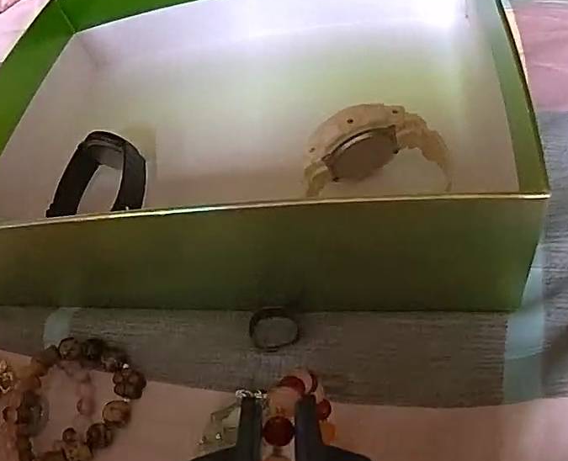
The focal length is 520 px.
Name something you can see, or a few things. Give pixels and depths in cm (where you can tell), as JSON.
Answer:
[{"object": "black watch", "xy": [100, 171], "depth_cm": 29.3}, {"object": "cream watch", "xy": [374, 152], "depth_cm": 22.0}, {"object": "dark ring", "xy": [273, 325]}, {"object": "red bead bracelet", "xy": [280, 431]}, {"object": "green box", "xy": [223, 255], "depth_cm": 18.0}, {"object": "brown bead bracelet", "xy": [75, 405]}]

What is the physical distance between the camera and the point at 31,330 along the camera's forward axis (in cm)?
24.2

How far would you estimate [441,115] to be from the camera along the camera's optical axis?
25.4 centimetres

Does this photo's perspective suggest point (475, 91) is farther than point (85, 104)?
No

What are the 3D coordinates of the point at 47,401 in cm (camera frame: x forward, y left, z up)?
(21.5, 11.1, -7.8)

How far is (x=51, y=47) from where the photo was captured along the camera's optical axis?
1.041ft

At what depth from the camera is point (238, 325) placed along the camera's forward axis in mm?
214

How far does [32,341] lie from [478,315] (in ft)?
0.690

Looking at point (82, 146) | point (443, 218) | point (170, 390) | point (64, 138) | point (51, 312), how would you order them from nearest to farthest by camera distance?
1. point (443, 218)
2. point (170, 390)
3. point (51, 312)
4. point (82, 146)
5. point (64, 138)

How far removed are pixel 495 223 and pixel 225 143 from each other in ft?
0.566

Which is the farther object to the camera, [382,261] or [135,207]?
[135,207]

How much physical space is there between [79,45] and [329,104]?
0.196 meters

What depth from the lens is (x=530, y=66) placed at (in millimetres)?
262

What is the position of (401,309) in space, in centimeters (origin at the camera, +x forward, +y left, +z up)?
(19.9, -4.6, -3.1)

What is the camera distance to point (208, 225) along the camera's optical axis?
0.164 metres

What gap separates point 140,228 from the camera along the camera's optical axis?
0.170m

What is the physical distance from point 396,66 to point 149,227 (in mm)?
185

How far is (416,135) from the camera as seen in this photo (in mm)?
215
